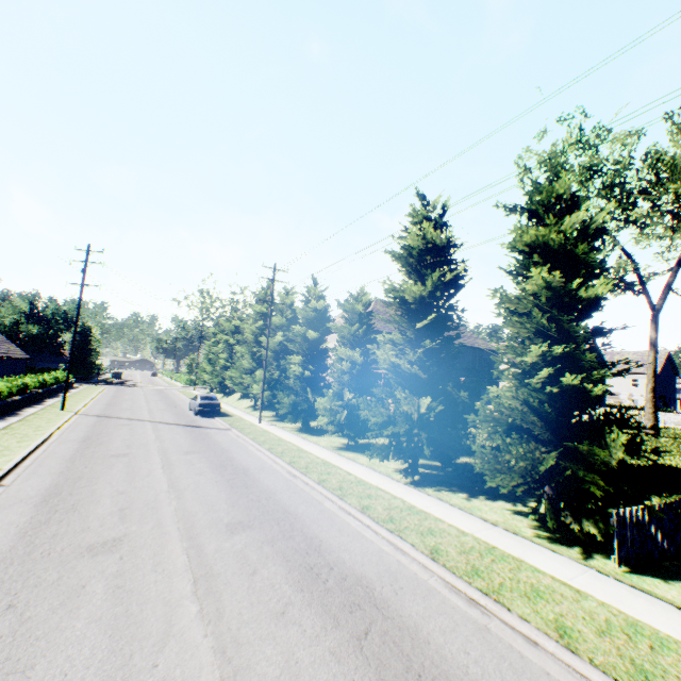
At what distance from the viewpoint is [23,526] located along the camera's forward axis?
758cm

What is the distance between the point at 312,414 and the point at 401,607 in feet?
57.8

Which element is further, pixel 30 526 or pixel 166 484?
pixel 166 484

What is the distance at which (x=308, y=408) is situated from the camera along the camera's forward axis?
77.2 ft

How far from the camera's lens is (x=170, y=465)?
1296 cm

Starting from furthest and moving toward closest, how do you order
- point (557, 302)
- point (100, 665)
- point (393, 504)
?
point (393, 504) → point (557, 302) → point (100, 665)

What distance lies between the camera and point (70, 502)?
8.97 m

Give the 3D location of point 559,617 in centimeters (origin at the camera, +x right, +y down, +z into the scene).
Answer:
(364, 461, 567)

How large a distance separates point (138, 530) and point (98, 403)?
27.5 meters

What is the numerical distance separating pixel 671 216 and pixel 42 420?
135 feet

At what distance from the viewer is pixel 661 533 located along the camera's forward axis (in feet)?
26.3

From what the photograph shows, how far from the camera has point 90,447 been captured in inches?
581

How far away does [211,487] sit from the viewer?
10.9 meters

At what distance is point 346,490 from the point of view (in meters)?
11.3

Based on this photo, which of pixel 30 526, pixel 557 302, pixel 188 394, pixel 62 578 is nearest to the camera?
pixel 62 578

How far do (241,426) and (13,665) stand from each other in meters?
18.9

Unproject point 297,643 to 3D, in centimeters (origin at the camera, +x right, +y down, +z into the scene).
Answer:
(-61, 430, 483)

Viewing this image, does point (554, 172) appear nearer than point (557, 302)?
No

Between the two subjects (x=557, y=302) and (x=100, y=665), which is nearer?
(x=100, y=665)

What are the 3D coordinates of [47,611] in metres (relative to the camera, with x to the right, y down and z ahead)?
(-4.36, 4.03, 5.07)

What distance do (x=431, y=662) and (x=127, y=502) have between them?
836cm

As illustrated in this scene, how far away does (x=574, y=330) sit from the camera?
898 cm

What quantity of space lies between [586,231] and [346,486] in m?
10.9
